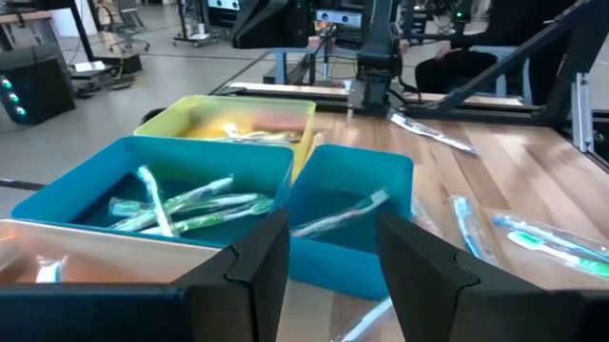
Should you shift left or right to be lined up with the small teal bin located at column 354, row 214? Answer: right
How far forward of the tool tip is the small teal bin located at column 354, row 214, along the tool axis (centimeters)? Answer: 23.3 centimeters
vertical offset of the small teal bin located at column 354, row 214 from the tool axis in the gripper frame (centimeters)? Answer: down: 11.5 centimeters
